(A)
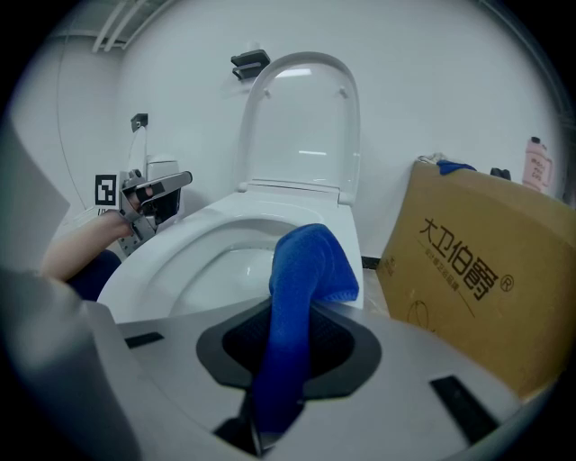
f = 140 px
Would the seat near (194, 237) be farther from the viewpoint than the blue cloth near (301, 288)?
yep
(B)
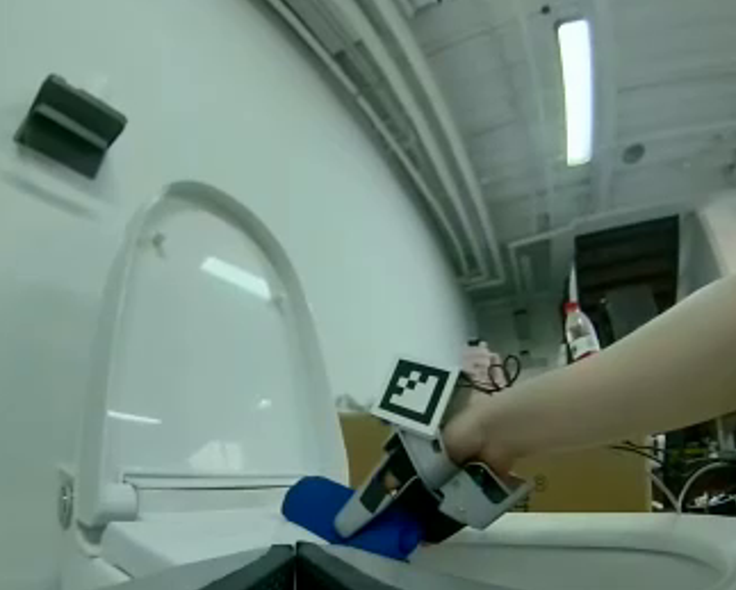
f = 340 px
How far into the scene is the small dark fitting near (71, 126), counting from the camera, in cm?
about 43 centimeters
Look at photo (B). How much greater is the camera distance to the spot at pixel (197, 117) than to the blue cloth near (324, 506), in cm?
about 54 centimeters
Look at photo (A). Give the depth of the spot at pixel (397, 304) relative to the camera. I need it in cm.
about 47 centimeters
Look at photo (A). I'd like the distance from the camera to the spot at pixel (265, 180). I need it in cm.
about 45 centimeters
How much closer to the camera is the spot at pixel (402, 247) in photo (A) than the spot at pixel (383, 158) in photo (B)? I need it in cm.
191 centimeters
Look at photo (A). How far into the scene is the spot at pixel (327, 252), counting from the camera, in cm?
about 11 centimeters
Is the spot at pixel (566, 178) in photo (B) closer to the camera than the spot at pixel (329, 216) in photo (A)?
nope
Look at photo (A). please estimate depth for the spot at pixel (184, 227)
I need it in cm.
about 23 centimeters
